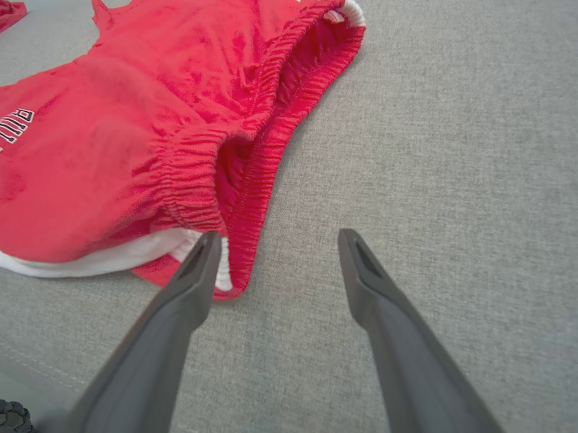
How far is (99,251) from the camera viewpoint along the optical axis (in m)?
0.148

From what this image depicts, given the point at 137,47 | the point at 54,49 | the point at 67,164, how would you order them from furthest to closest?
the point at 54,49 > the point at 137,47 > the point at 67,164

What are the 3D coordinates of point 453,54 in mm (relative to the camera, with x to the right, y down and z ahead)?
(94, -93, 173)

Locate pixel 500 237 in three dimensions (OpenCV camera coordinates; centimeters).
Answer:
(8.5, 0.8, 12.3)

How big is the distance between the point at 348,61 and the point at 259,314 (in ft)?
0.492

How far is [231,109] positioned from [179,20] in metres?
0.133

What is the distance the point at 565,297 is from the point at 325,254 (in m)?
0.088

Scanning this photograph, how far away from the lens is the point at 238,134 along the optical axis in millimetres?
138

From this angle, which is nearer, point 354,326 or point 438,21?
point 354,326

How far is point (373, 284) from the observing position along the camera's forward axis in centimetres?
8.2

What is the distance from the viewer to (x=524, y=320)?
0.360 feet

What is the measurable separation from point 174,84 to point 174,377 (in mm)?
167

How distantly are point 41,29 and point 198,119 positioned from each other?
37.1cm

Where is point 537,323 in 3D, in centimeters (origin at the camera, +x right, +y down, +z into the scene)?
(8.9, 3.8, 10.9)

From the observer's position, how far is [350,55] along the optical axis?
0.580 feet

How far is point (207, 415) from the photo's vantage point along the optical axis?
0.397 feet

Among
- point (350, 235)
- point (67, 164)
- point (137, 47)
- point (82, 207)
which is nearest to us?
point (350, 235)

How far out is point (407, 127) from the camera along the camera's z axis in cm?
15.3

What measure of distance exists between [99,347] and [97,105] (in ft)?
0.506

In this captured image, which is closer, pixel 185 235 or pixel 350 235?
pixel 350 235

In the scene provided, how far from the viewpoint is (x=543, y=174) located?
13.0 centimetres

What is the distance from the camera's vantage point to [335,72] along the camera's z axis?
17.3 cm
